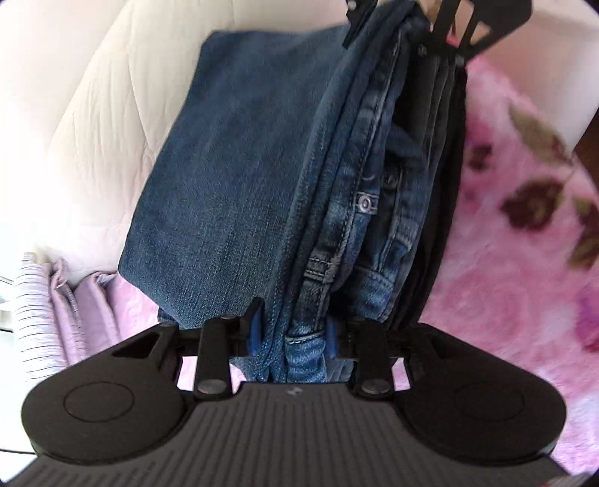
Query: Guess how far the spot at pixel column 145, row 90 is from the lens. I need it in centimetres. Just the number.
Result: 28.6
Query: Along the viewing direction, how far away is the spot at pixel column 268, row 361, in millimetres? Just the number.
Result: 123
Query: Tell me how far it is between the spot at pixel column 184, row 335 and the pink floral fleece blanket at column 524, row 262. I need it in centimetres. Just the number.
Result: 20.1
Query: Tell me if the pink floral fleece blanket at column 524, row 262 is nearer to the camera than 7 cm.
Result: No
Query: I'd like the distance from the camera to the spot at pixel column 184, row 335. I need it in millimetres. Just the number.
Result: 92
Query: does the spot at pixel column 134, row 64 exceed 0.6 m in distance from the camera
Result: No
